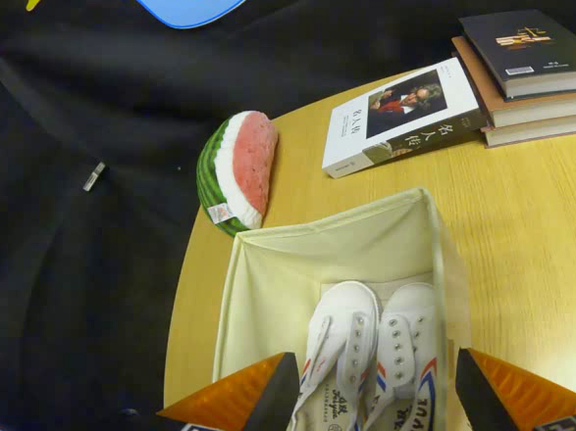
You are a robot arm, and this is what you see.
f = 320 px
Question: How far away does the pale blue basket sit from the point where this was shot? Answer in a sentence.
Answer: The camera can't see the pale blue basket from here.

Question: From the camera, how far is point x=565, y=113? Answer in a sentence.
Answer: The distance between the lens and point x=565, y=113 is 281 millimetres.

Question: What's the range from the camera to point x=180, y=383? Answer in a sentence.
Answer: Point x=180, y=383 appears at a camera distance of 542 millimetres.

Question: In this picture, how far from the camera is the portrait? Answer in a sentence.
Answer: In this image, the depth of the portrait is roughly 432 millimetres.

Question: Tell me which of the watermelon-slice plush toy and point x=152, y=39 is more distant from the lens. Answer in a sentence.
Answer: Ranking the watermelon-slice plush toy and point x=152, y=39 by depth, the farther comes out as point x=152, y=39.

Question: From where the camera stands, is the cream fabric storage box at pixel x=330, y=259 or point x=391, y=78 closer? Answer in a sentence.
Answer: Of the two, the cream fabric storage box at pixel x=330, y=259 and point x=391, y=78, the one nearest the camera is the cream fabric storage box at pixel x=330, y=259.

